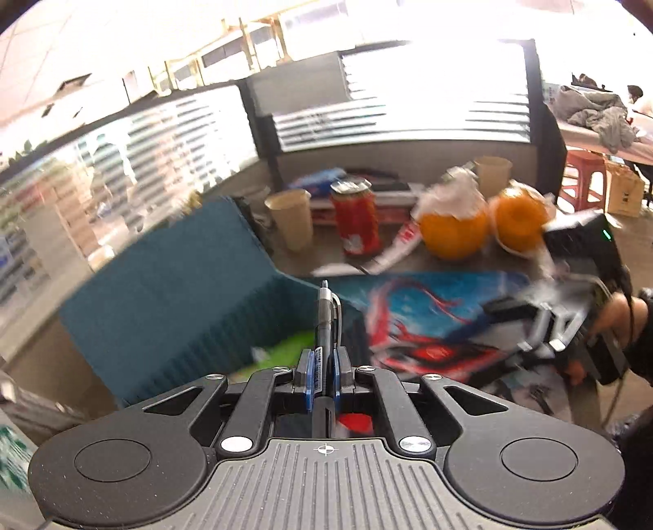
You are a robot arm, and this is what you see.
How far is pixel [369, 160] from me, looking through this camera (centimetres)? It's about 64.1 centimetres away.
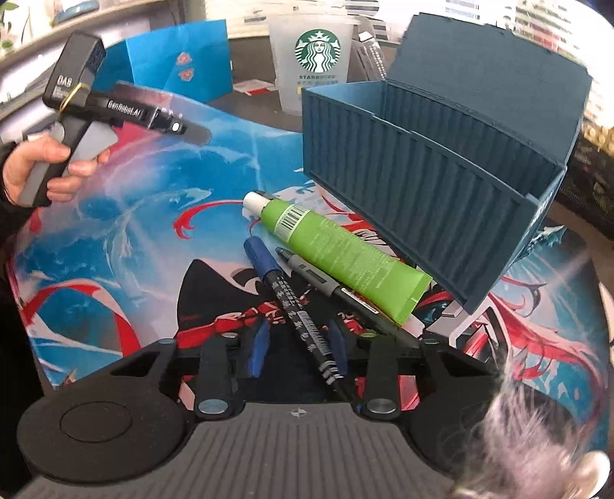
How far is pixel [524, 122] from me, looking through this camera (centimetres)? It's about 16.3 centimetres away.
